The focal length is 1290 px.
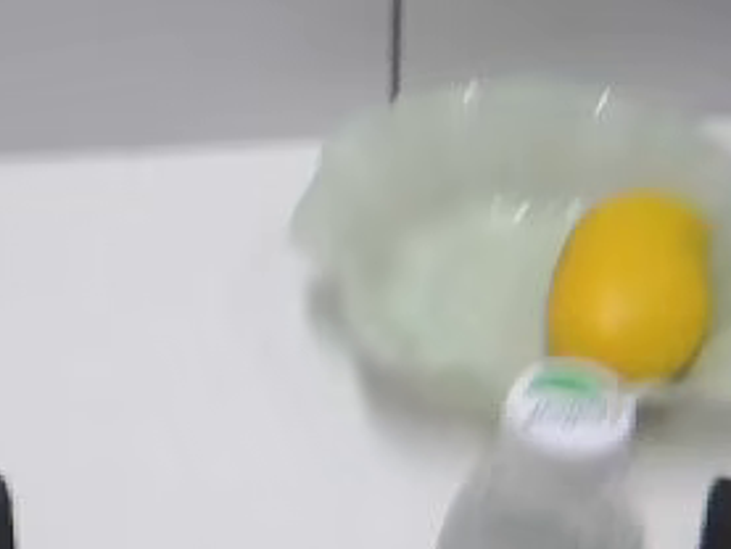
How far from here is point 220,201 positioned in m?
0.639

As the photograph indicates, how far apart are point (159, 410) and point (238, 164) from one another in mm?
163

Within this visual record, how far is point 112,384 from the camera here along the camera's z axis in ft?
1.813

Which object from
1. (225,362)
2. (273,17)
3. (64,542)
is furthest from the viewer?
(273,17)

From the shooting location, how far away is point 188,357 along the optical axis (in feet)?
1.852

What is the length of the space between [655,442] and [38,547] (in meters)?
0.248

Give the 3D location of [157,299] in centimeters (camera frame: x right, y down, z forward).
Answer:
(-9.5, 1.1, 58.9)

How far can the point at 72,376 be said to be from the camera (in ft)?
1.820

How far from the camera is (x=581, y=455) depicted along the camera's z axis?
0.319 meters

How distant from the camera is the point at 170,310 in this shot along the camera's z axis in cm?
58.5

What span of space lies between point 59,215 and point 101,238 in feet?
0.094

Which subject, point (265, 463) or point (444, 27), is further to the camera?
point (444, 27)

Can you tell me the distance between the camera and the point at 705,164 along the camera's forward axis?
586mm

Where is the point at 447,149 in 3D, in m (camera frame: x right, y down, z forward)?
(0.039, -0.059, 0.612)

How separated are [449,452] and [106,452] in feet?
0.456

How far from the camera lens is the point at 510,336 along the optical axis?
572mm

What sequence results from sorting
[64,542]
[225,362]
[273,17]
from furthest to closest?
[273,17], [225,362], [64,542]

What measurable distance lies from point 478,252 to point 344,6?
136 millimetres

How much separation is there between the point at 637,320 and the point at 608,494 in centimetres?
18.9

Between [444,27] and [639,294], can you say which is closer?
[639,294]

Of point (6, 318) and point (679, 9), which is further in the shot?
point (679, 9)

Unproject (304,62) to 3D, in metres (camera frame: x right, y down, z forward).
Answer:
(-0.030, -0.106, 0.644)

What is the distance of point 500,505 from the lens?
346mm
